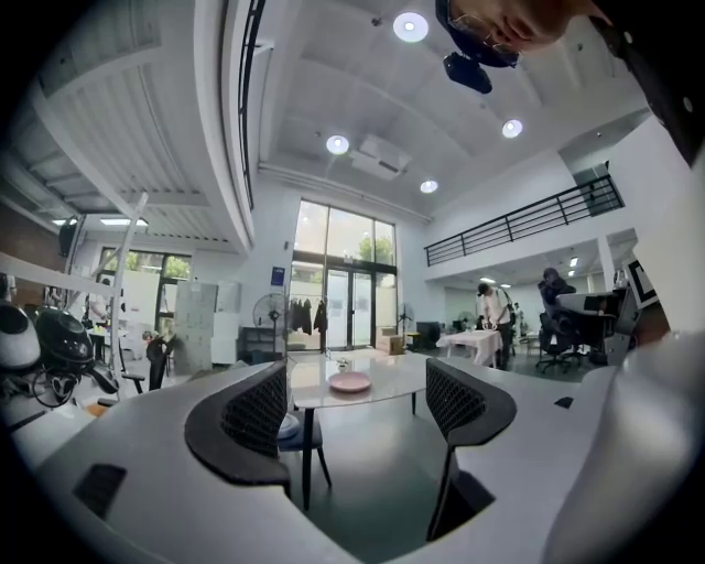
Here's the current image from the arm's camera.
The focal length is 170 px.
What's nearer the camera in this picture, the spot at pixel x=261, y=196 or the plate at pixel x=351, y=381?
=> The plate at pixel x=351, y=381 is nearer the lens.
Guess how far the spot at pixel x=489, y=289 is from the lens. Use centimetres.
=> Close to 247.0 centimetres.
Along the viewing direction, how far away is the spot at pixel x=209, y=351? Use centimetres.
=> Looks like 247.5 centimetres.
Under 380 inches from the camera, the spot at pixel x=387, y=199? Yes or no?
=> Yes.
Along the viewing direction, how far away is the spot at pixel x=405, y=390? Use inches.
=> I'd estimate 28.8 inches.
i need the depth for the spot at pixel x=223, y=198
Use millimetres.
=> About 1515 millimetres from the camera.
